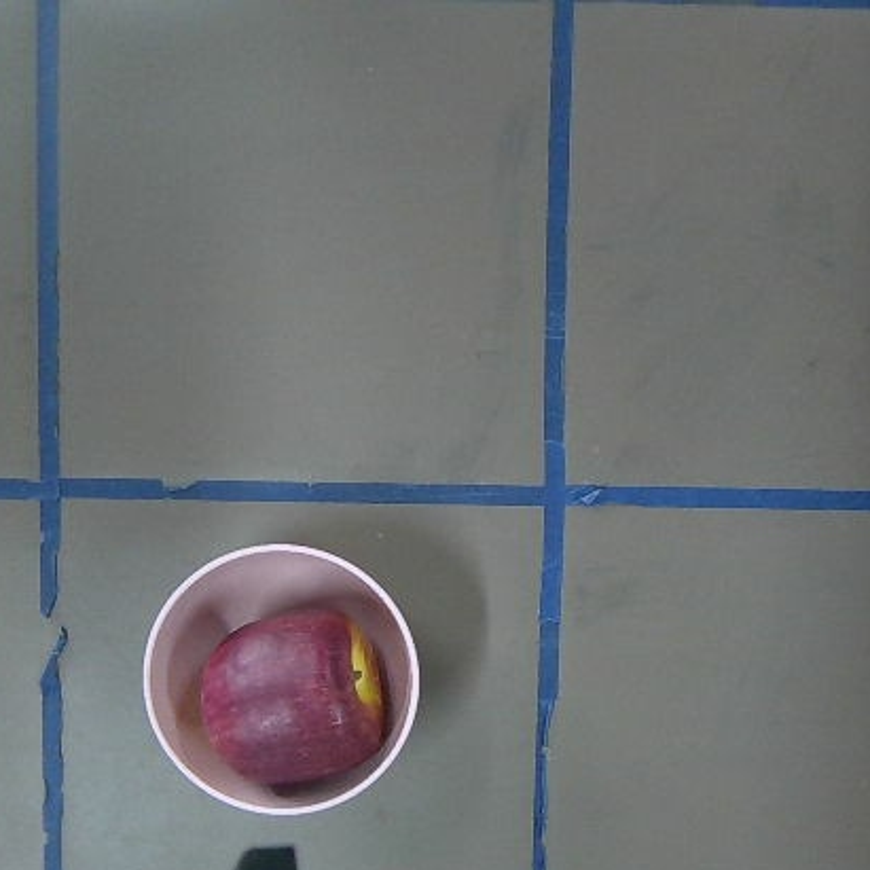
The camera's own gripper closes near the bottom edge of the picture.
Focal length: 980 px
Please say distance from gripper finger tip until the dark red apple. Tell me briefly.
About 0.277 m.
How far are you from the small pink bowl seen at column 252, row 583? Measure from the fingertips. Tell me briefly.
About 0.336 m.
